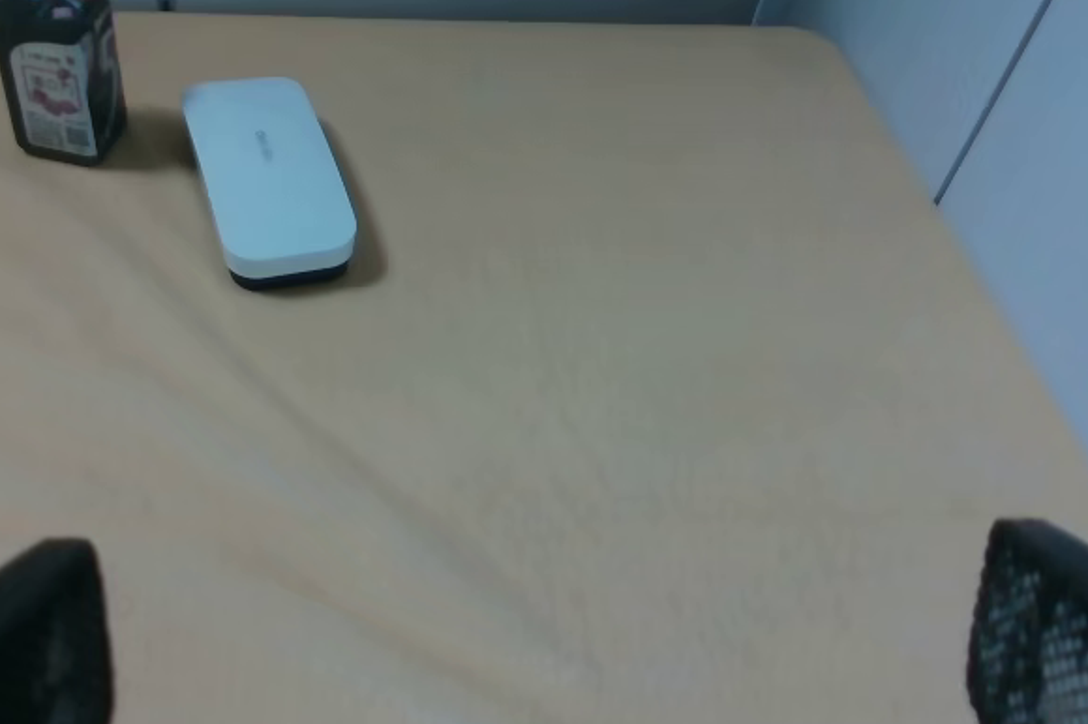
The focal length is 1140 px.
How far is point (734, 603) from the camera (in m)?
0.440
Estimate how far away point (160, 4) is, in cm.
65.4
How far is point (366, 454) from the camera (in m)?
0.463
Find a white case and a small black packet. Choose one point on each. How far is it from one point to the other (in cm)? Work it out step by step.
White case: at (269, 177), depth ≈ 52.9 cm
Small black packet: at (60, 66), depth ≈ 51.9 cm
Difference across the image ≈ 10.3 cm
Depth difference = 52.9 - 51.9 = 1.0 cm
Straight-line distance = sqrt(difference across the image^2 + depth difference^2) = sqrt(10.3^2 + 1.0^2) = 10.3 cm
